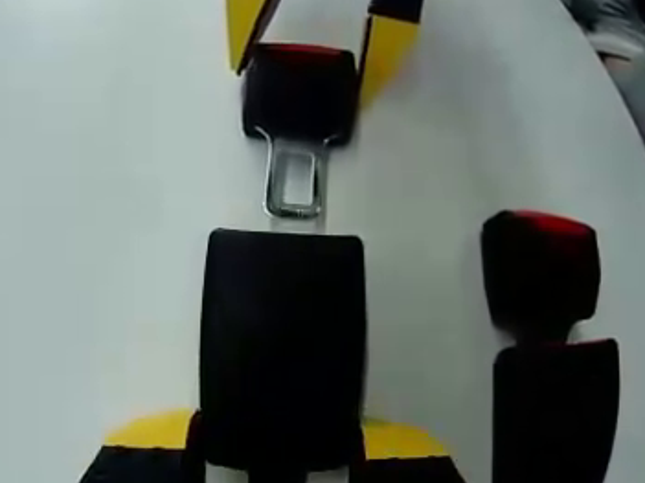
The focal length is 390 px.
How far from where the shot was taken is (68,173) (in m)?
0.148

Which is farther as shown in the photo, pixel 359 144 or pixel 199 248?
pixel 359 144

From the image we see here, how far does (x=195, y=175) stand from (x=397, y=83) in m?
0.117

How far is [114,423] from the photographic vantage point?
0.113 metres

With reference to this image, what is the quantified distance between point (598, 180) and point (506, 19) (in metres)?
0.149

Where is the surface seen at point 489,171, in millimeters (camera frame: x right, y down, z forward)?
(84, -34, 180)

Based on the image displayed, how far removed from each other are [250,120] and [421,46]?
0.414 ft

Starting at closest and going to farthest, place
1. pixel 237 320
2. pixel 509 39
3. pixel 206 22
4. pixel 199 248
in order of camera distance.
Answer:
pixel 237 320 → pixel 199 248 → pixel 206 22 → pixel 509 39

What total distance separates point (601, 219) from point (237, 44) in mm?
217

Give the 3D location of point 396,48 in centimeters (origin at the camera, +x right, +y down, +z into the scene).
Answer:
(3.5, -8.5, 15.7)

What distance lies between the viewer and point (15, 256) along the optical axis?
0.129 metres

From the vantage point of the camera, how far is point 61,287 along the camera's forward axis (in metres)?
0.128

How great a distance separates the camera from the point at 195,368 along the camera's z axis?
0.416 feet

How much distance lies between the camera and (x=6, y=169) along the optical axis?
143mm

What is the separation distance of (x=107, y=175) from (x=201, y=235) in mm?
54

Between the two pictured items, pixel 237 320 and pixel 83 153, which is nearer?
pixel 237 320

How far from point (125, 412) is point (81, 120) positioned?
140 mm

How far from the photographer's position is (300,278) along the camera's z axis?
10.8 cm

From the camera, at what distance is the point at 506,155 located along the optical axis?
0.187 meters

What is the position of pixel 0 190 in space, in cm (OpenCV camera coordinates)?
(-15.3, -2.4, 13.9)

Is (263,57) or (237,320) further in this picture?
(263,57)

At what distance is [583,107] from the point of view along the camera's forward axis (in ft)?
0.725

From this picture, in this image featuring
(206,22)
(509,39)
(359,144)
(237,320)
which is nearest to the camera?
(237,320)
